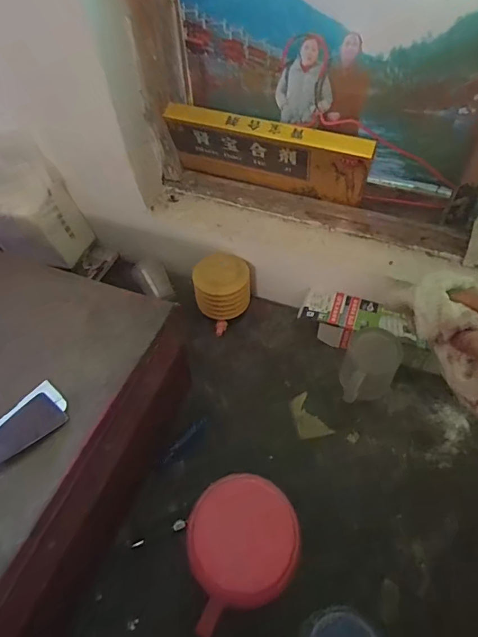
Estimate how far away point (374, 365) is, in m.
0.586
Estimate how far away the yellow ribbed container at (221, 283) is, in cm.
72.3
